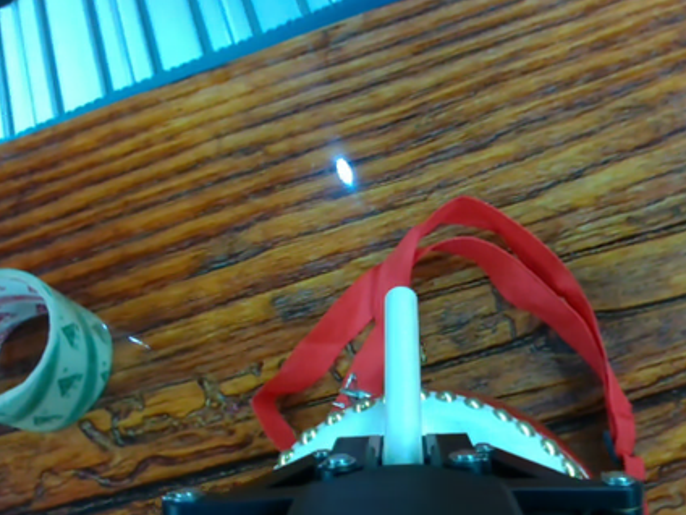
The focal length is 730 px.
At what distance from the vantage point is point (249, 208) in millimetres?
509

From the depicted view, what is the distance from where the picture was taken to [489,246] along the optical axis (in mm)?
439

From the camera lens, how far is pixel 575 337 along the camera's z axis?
16.43 inches

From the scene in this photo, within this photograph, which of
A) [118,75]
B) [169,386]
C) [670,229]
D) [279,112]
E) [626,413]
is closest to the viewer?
[626,413]

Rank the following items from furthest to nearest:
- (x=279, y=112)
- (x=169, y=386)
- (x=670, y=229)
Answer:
(x=279, y=112)
(x=169, y=386)
(x=670, y=229)

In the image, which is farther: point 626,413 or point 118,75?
point 118,75

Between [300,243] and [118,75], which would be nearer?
[300,243]

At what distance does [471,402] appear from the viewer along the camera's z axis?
0.32m

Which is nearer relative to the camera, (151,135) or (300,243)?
(300,243)

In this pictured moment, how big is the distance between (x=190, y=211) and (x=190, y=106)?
0.09 metres

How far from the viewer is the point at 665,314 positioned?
0.42 meters

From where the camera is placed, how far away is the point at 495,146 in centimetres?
48.6

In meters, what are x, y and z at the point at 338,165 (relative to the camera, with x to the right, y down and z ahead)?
(-0.003, -0.063, 0.507)

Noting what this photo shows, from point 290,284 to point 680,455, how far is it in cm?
25.5

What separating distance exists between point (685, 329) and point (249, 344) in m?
0.27

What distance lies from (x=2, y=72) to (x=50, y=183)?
0.393ft

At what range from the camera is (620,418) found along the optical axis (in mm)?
386

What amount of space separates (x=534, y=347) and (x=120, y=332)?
0.27 meters

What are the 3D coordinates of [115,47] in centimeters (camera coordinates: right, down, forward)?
(-17.6, -16.3, 58.9)

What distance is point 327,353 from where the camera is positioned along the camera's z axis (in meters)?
0.45

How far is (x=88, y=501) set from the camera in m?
0.45

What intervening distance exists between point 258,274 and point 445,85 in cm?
18.7

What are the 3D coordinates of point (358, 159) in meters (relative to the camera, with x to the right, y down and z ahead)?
(0.011, -0.068, 0.505)
